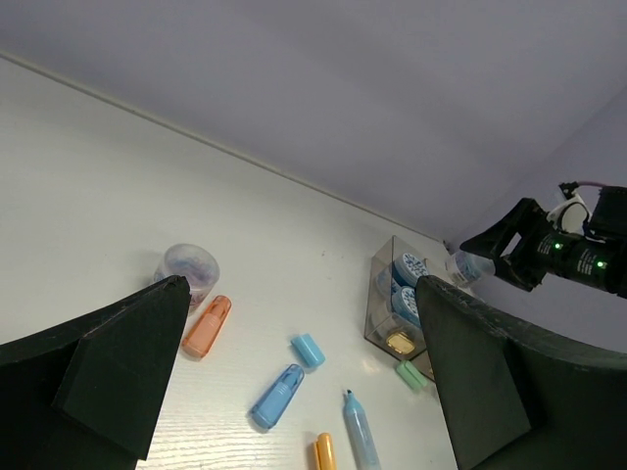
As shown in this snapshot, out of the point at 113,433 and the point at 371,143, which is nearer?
the point at 113,433

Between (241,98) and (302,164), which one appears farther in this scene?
(302,164)

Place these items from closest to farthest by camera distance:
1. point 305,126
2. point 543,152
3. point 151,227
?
point 151,227
point 305,126
point 543,152

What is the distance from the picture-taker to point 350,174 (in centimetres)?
84.5

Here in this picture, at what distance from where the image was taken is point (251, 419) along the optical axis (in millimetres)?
370

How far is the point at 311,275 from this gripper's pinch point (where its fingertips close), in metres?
0.438

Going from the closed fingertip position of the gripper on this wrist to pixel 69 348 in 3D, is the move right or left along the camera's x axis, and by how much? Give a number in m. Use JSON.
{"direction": "left", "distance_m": 0.047}

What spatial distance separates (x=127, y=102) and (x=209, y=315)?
0.432m

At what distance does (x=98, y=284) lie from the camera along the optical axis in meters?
0.374

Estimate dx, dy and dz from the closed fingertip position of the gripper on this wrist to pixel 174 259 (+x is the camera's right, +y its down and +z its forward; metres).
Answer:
(-0.136, 0.003, 0.236)

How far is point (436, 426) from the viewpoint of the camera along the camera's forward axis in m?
0.517

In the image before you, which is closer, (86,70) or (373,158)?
(86,70)

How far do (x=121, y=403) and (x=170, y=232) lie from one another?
403 mm

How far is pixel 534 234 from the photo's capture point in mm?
516

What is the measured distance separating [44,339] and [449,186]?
0.941 meters

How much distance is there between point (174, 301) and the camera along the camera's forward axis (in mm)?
137

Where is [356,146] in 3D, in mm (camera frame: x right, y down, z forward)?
(83, -195, 794)

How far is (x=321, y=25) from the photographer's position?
614 millimetres

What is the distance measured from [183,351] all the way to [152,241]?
0.145 metres

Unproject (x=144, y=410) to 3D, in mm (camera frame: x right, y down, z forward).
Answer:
(-51, 51, 114)

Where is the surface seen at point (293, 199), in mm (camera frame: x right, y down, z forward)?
(-43, -78, 720)

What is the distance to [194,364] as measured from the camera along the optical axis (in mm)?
375

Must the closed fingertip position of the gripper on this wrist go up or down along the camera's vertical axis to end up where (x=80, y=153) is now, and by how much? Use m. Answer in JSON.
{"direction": "up", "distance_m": 0.127}

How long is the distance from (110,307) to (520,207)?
55.3cm

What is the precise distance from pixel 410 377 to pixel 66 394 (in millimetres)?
523

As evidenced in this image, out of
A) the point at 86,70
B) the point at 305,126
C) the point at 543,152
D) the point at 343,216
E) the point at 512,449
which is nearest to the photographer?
the point at 512,449

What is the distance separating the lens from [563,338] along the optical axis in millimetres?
85
